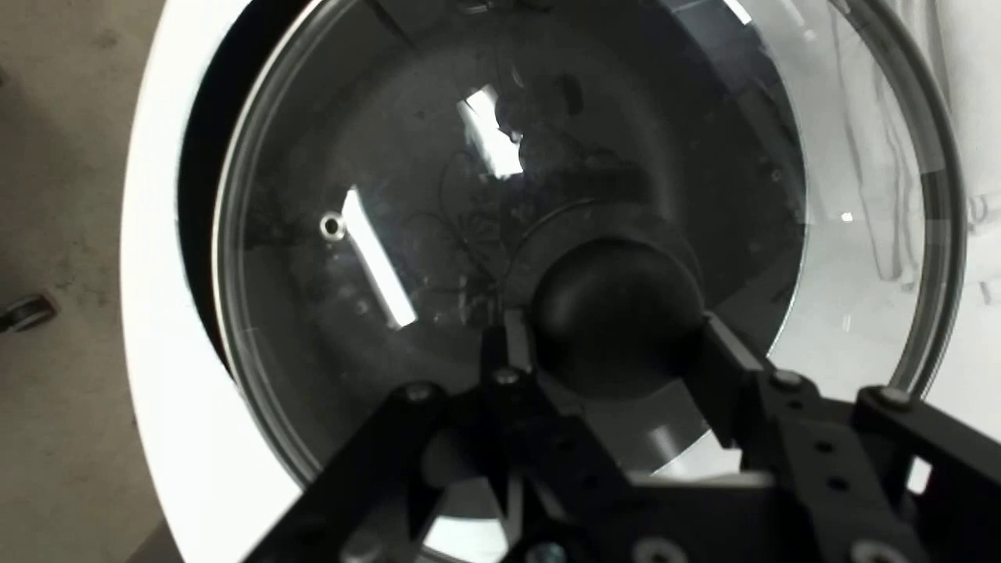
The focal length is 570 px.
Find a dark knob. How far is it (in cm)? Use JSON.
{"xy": [617, 306], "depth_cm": 15.2}
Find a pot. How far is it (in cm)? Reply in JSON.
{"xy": [195, 195], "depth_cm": 19.9}
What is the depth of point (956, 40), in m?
0.314
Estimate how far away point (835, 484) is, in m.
0.088
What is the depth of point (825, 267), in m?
0.343
